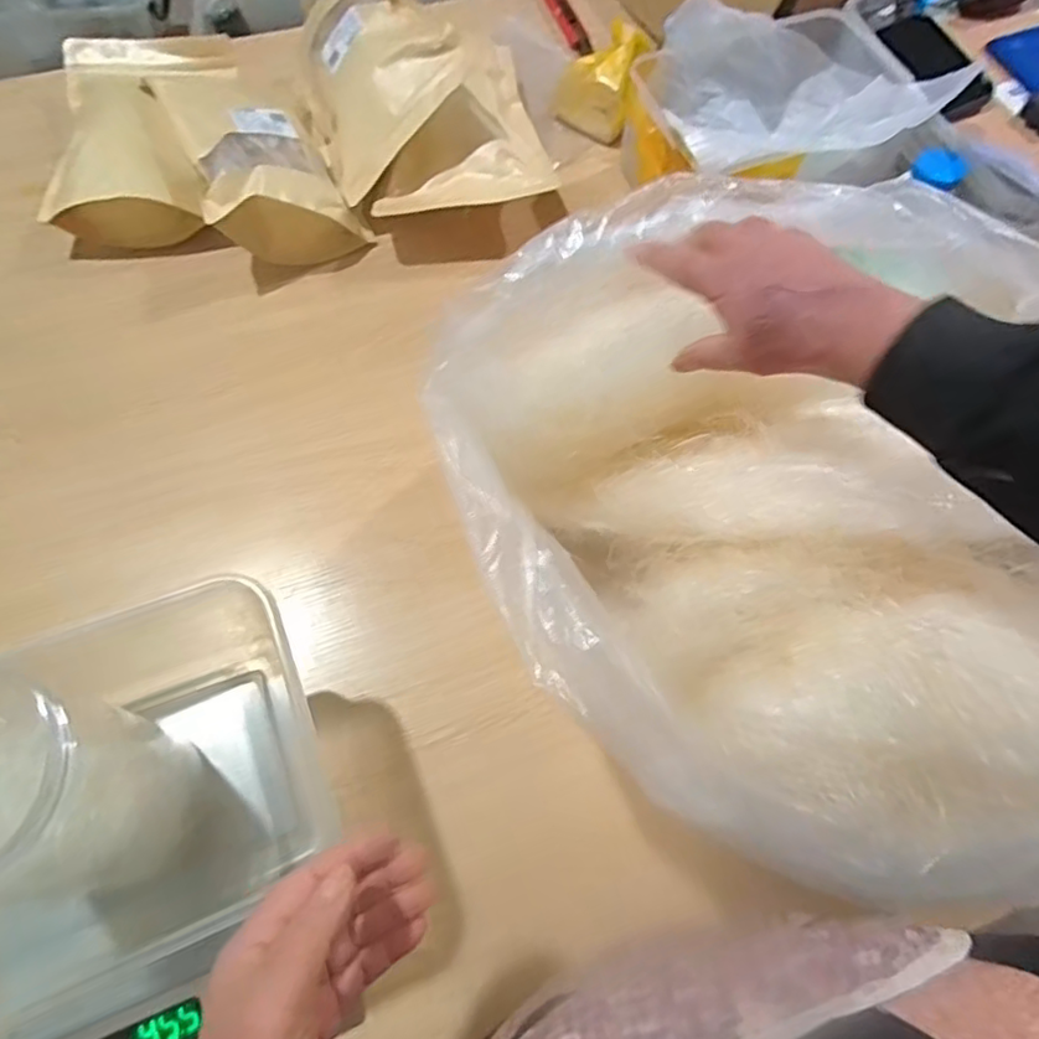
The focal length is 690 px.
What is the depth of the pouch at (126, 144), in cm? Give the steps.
Edges: (137, 39), (137, 251)
True span: about 23.5 cm
Span in pixels = 251 - 39 = 212 px
Distance from the camera = focal length * true span / span in pixels = 690 * 23.5 / 212 = 76.5 cm
